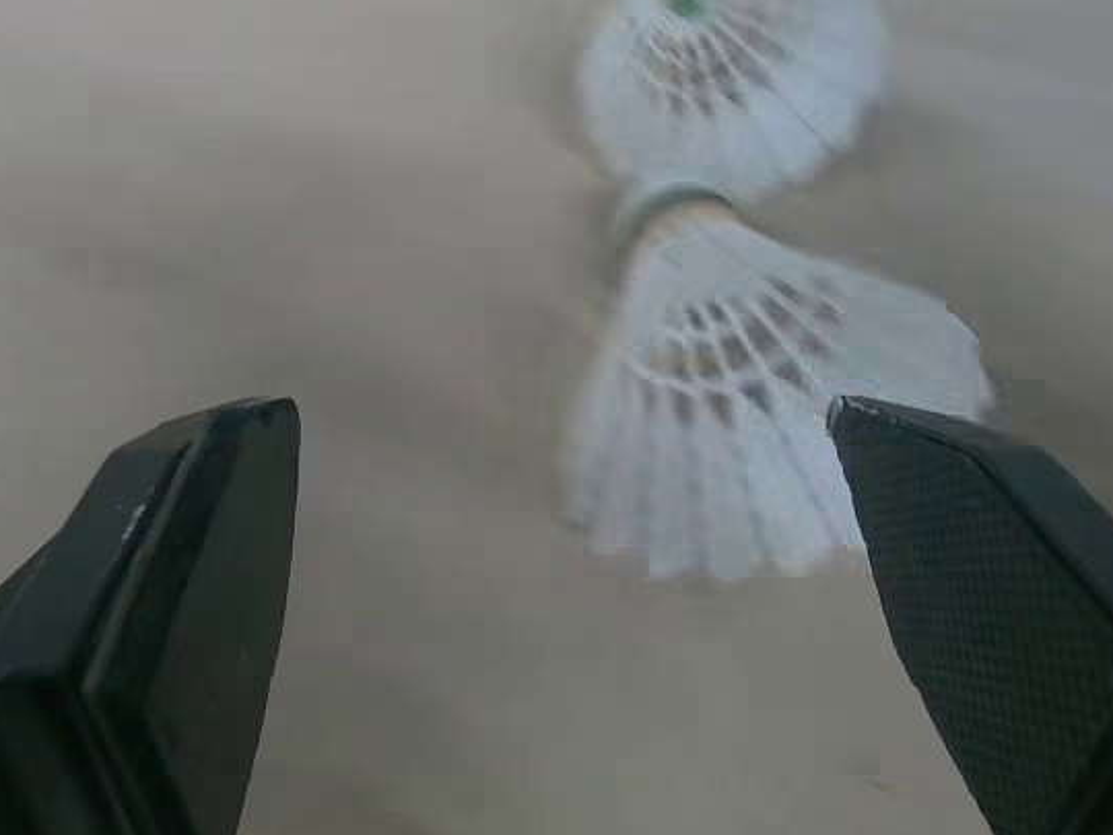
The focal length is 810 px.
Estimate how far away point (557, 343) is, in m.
0.154
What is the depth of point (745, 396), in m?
0.143
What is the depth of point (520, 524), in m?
0.124
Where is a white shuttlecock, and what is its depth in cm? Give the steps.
Location: (734, 52)
Opposite edges: (597, 27), (878, 89)
Size in the image = √((878 - 597)² + (89 - 27)²) = 288 px
True size ≈ 7.0 cm
Distance from the camera = focal length × true size / size in the image = 810 × 7.0 / 288 = 19.7 cm
